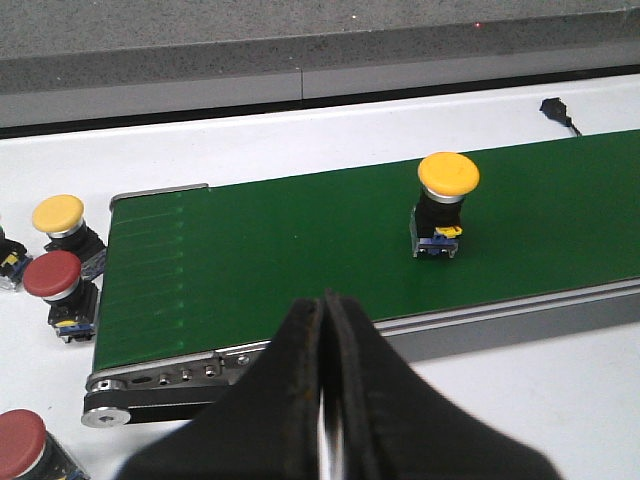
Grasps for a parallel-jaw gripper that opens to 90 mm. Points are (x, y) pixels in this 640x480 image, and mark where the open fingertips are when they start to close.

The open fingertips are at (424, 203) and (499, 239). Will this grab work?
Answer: No

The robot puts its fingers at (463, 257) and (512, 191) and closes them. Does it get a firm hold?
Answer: No

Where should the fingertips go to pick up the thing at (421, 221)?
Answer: [[397, 193], [486, 214]]

